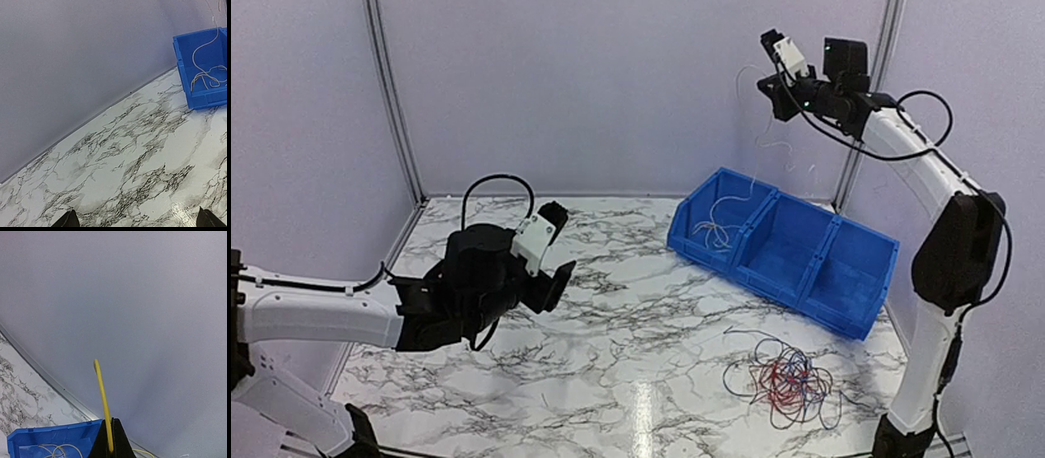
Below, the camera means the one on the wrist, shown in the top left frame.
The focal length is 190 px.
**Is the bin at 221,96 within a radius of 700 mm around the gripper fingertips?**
Yes

